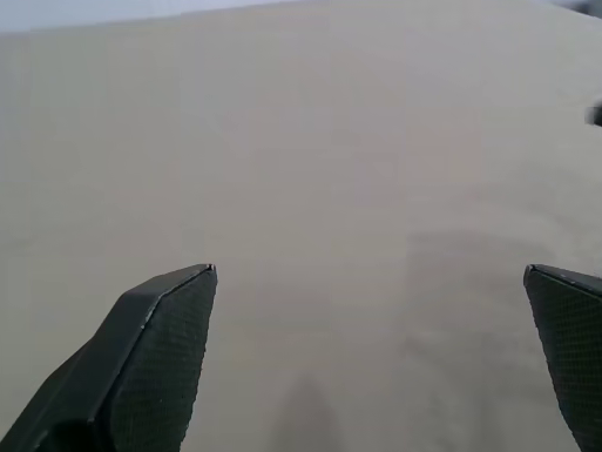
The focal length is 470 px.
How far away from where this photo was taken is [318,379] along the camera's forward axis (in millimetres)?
173

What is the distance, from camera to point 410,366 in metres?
0.175

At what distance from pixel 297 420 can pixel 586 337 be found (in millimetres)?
110

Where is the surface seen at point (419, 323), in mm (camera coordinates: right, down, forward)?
(49, 41, 189)

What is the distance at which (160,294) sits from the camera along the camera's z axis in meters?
0.077

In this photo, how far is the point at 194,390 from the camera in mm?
89

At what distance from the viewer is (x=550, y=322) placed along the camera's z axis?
3.51 inches

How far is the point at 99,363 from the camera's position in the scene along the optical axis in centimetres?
6.3

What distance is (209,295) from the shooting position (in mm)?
100

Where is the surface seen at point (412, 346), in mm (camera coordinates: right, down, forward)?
(45, 49, 181)

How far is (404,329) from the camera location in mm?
188

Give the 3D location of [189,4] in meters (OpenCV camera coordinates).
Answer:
(-0.142, -0.285, 0.605)

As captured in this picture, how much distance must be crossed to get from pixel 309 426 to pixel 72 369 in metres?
0.114

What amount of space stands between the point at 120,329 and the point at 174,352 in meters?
0.013

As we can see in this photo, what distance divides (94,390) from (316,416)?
11.7 centimetres

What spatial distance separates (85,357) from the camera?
0.210ft
